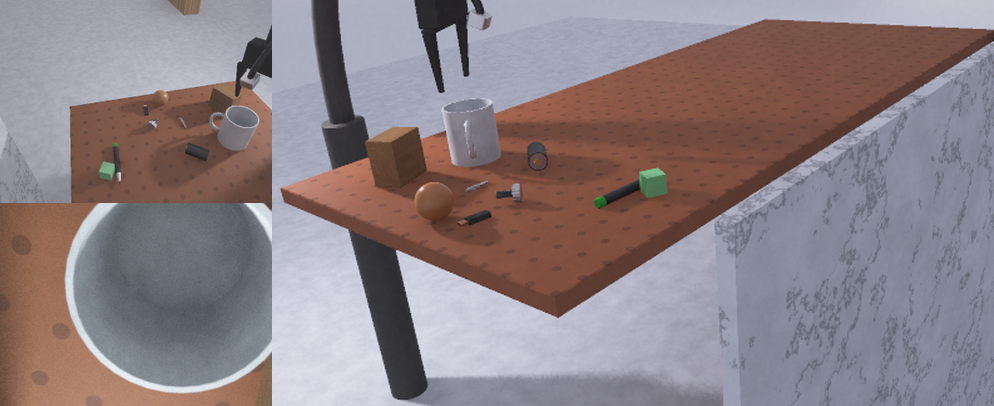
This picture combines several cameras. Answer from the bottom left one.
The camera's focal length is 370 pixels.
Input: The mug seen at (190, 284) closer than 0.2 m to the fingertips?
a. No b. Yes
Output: b.
